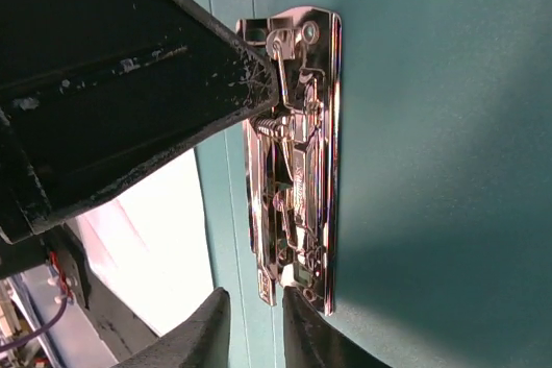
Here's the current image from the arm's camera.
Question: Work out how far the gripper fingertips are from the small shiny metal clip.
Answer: 5.5 cm

